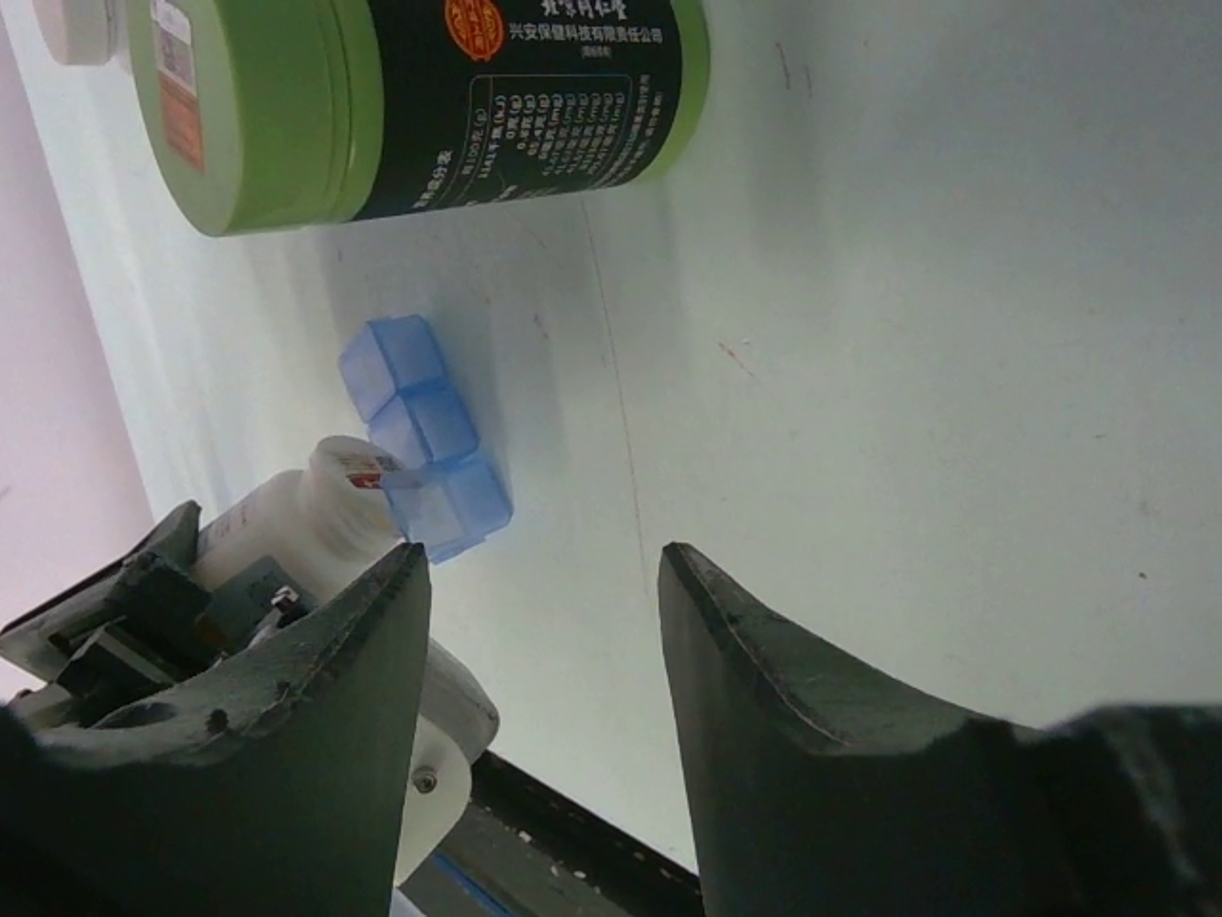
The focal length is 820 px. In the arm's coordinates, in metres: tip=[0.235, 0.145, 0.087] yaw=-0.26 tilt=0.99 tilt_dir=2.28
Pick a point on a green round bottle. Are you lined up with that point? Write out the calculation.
Green round bottle: at (335, 109)
Spot straight below the gripper: (791, 459)
Gap right in the picture ≈ -0.027 m
Gap up in the picture ≈ 0.075 m
Picture right, in the arm's axes = (cos(yaw), sin(yaw)) = (cos(-0.26), sin(-0.26)) = (0.966, -0.257)
Picture up, in the arm's axes = (-sin(yaw), cos(yaw)) = (0.257, 0.966)
Move = gap right * picture right + gap up * picture up = -0.027 * (0.966, -0.257) + 0.075 * (0.257, 0.966) = (-0.007, 0.079) m
New position = tip + move = (0.235, 0.145) + (-0.007, 0.079) = (0.228, 0.224) m
Length of the move = sqrt((-0.007)^2 + 0.079^2) = 0.079 m
Lined up (within 0.02 m)? 0.079 >= 0.02, so no
